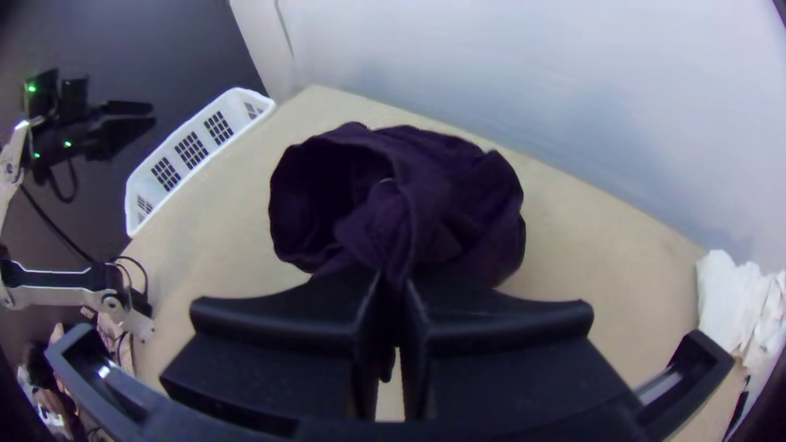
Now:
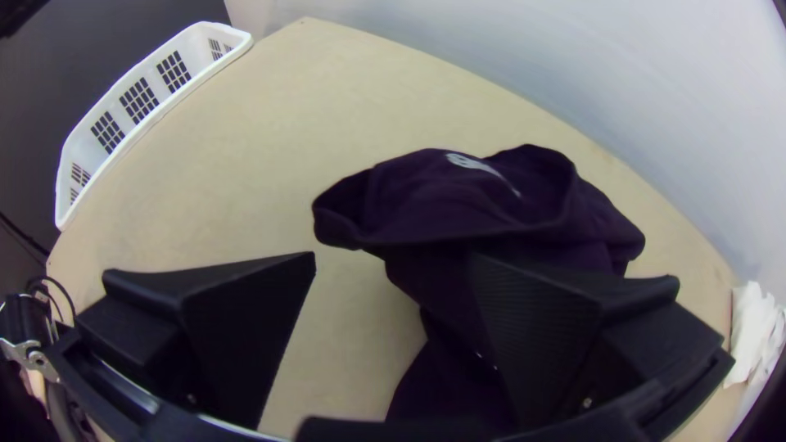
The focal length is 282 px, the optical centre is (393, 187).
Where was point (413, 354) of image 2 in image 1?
hidden
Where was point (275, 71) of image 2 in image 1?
[291, 129]
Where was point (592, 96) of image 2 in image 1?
[528, 114]
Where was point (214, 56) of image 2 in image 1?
[250, 116]
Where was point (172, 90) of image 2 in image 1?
[218, 142]
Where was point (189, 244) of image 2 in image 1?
[235, 235]
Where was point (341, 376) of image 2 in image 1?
hidden
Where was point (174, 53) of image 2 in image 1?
[217, 113]
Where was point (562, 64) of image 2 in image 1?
[499, 93]
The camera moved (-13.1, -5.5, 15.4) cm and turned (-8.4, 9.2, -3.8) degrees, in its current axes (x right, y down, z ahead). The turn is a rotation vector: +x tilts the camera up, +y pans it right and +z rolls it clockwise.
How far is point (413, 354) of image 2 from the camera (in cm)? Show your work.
Match in image 1: hidden, so can't triangulate
Depth ≈ 18.6 cm
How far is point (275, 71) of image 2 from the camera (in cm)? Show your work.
Match in image 1: (291, 129)
Lens distortion: too large to triangulate
Depth ≈ 38.3 cm
